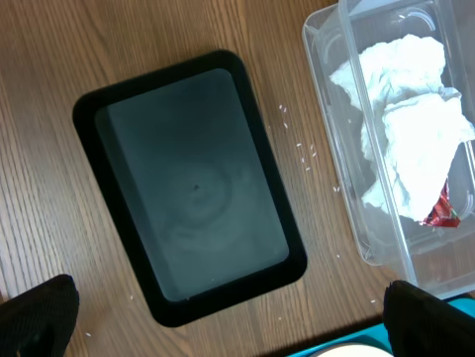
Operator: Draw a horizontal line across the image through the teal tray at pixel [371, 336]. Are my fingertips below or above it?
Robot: above
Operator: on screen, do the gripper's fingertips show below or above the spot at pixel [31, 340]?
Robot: above
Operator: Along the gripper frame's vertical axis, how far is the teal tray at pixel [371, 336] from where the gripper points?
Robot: down 305 mm
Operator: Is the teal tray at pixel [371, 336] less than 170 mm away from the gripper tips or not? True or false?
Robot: false
